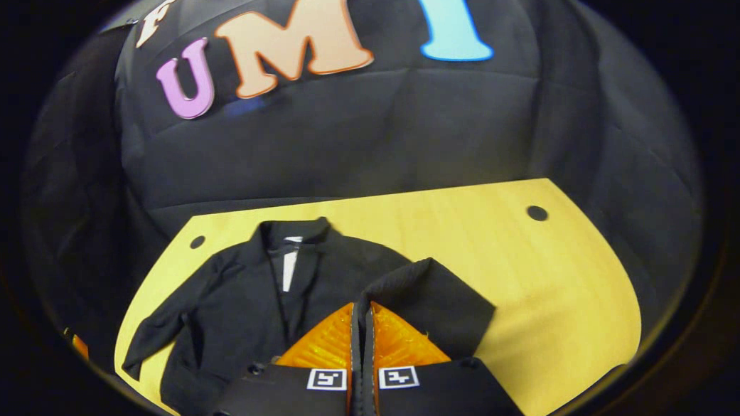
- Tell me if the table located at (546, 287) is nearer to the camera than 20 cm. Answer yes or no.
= No
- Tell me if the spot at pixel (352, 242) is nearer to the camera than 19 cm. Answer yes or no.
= No
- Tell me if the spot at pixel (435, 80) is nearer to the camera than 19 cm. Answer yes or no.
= No
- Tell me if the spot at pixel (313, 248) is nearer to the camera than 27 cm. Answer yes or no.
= No
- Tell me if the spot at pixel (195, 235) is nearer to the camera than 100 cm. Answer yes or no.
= Yes
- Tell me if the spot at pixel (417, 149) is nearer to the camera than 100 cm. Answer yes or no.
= Yes
